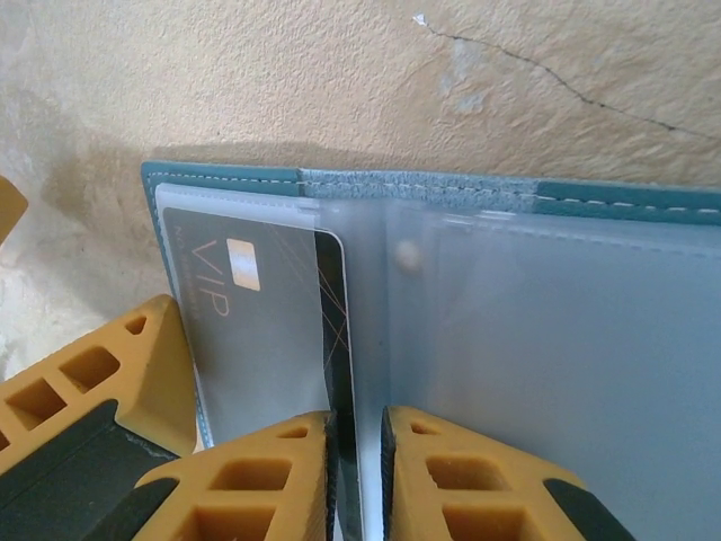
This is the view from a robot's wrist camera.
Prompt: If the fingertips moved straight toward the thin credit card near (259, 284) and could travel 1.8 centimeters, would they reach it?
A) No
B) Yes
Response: A)

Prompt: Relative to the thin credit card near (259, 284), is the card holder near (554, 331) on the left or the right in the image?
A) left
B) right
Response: B)

